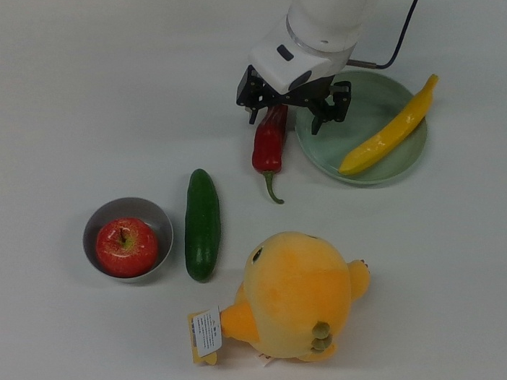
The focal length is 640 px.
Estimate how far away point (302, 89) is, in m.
0.798
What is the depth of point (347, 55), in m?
0.746
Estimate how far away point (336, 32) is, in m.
0.700
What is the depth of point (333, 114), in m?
0.892
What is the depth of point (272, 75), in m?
0.726
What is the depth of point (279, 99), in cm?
85.1
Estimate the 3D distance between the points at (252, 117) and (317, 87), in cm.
13.8
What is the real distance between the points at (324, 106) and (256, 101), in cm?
9.8
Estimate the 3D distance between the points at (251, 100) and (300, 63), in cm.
16.3
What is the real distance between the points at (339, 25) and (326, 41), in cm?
2.9
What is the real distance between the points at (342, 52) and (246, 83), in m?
0.154
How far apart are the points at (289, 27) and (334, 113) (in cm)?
19.2
